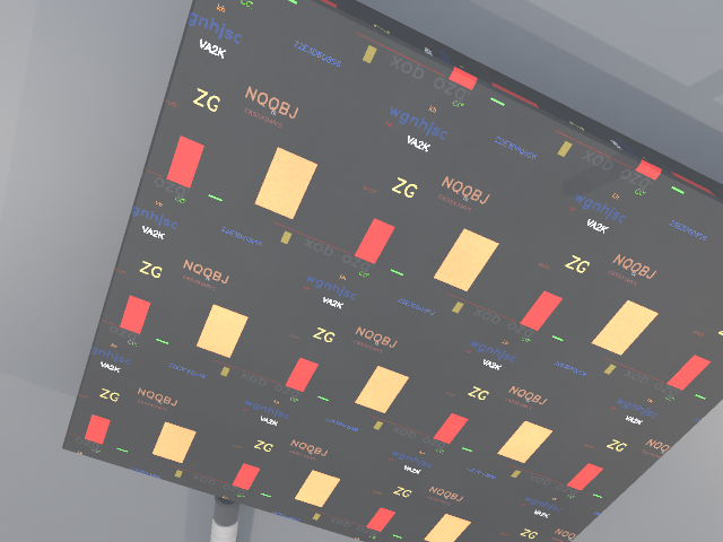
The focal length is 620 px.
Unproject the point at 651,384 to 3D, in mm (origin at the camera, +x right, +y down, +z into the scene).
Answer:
(90, 35, 193)

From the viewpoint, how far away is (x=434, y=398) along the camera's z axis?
19.9 centimetres

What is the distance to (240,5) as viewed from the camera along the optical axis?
0.138 m

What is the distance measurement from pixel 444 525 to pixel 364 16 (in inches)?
7.13

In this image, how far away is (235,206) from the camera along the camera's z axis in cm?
16.4

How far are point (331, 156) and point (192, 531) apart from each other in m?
0.201

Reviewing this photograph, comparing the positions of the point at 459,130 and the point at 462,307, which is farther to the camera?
the point at 462,307

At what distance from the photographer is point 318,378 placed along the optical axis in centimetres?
19.6

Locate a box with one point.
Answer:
(398, 288)

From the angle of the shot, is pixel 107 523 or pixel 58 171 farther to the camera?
pixel 107 523

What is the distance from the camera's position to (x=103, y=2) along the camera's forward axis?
0.160 metres

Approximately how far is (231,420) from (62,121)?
10.6 centimetres

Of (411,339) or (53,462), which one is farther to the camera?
(53,462)

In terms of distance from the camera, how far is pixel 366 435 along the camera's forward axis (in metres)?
0.208

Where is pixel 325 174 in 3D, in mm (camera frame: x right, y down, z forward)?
(-9, -25, 159)

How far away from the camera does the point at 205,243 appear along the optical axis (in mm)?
170

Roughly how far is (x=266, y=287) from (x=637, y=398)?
12.2 centimetres

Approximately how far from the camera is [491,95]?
0.481 feet
